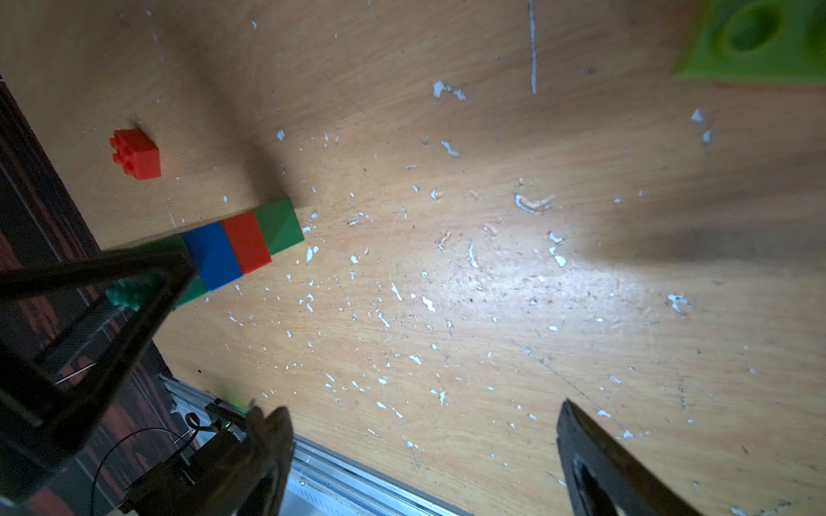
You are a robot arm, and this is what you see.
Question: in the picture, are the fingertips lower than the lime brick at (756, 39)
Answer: yes

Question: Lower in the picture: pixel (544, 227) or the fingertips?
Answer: the fingertips

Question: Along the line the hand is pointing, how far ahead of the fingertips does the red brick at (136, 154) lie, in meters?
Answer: about 0.213 m

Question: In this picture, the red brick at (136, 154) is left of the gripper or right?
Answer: left

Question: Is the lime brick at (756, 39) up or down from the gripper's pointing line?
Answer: up

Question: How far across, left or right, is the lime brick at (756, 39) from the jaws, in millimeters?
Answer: right by 70 mm

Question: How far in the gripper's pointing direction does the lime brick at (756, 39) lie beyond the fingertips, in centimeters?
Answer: about 1.1 cm

